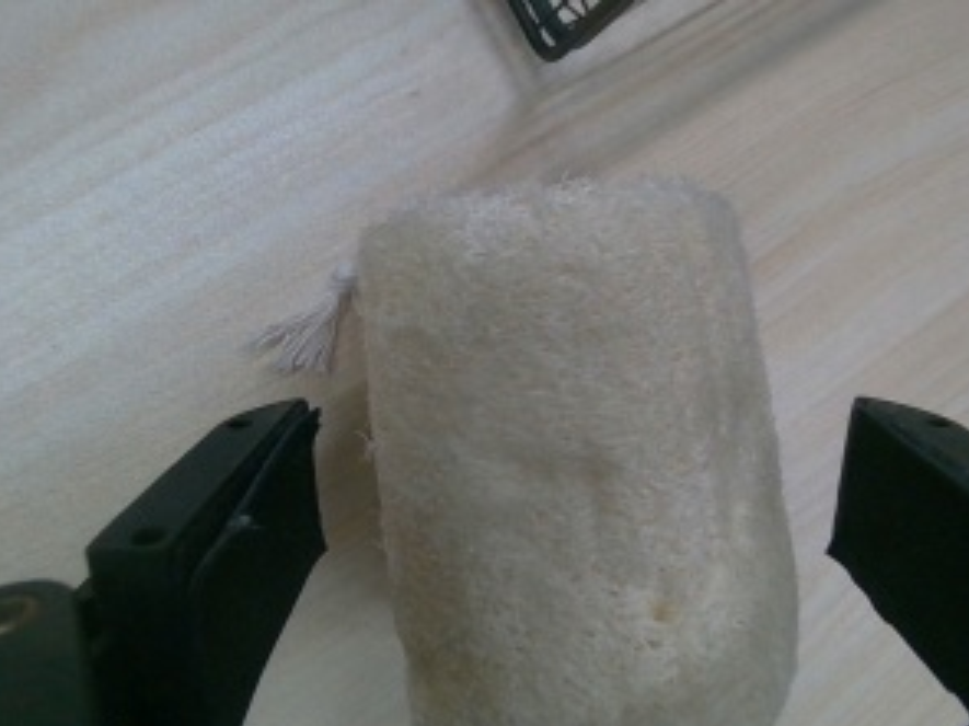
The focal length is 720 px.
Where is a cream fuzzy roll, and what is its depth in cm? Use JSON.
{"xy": [589, 533], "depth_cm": 8.9}
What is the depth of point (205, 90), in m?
0.12
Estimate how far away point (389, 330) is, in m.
0.09
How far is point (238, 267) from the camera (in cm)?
12.9
